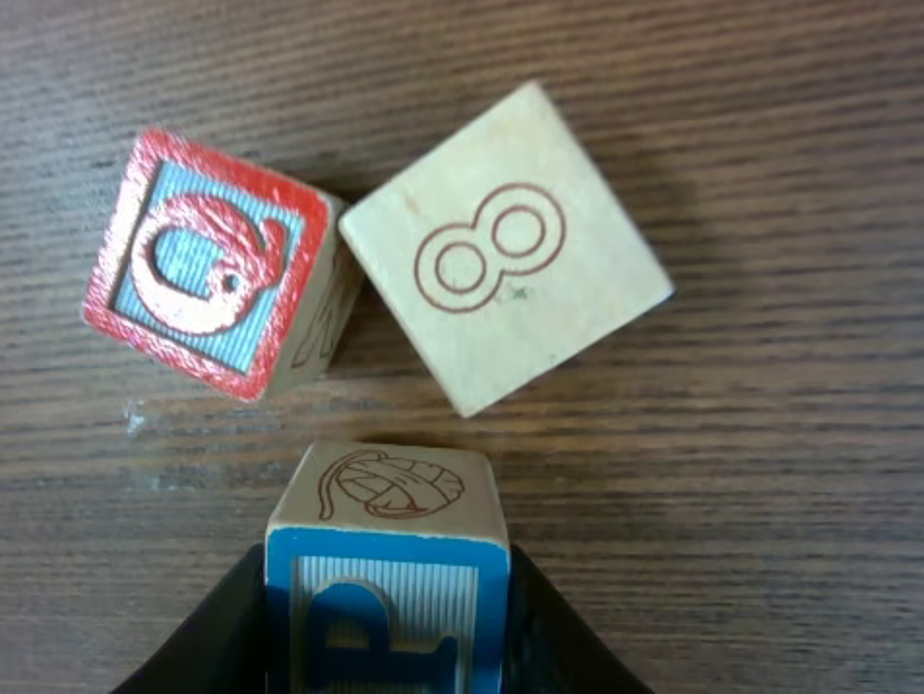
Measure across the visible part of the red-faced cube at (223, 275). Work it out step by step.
Physical size: about 2.9 cm
Edges: (185, 371), (266, 169)
Size in the image = sqrt((266 - 185)^2 + (371 - 169)^2) = 218 px
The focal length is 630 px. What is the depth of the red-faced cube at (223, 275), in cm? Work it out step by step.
Depth = focal length * physical size / size in the image = 630 * 2.9 / 218 = 8.4 cm
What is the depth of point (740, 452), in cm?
10.0
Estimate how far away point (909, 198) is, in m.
0.092
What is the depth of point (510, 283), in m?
0.075
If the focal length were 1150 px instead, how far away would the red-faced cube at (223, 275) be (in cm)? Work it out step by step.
Depth = focal length * physical size / size in the image = 1150 * 2.9 / 218 = 15.3 cm
